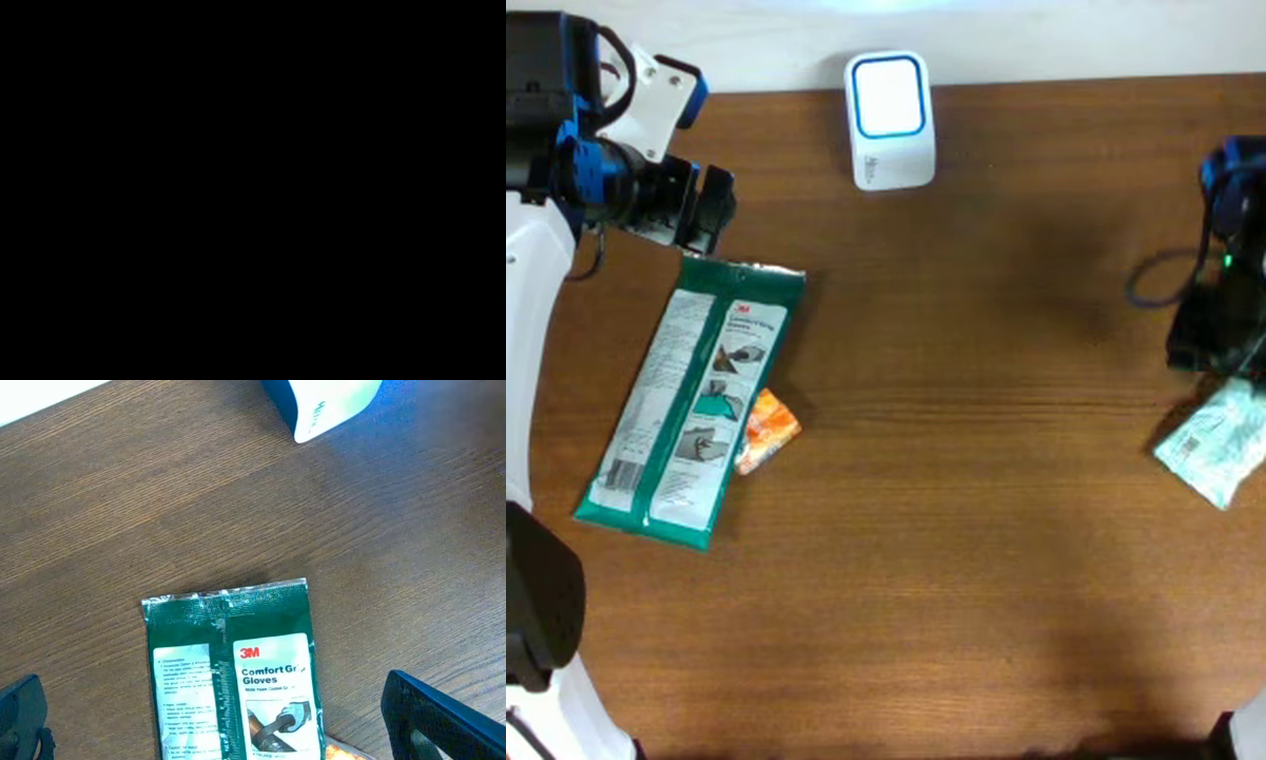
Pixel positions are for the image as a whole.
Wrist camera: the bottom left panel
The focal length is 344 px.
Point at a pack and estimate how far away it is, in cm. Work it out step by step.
Pixel: (236, 670)
Edges: (151, 688), (316, 668)
Size in pixels = √((316 - 151)² + (688 - 668)²) = 166 px
Actual size ≈ 13.7 cm
Depth = focal length · actual size / size in pixels = 344 · 13.7 / 166 = 28.4 cm
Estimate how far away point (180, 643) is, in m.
0.291
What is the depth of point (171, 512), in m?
0.322
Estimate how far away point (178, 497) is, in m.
0.324
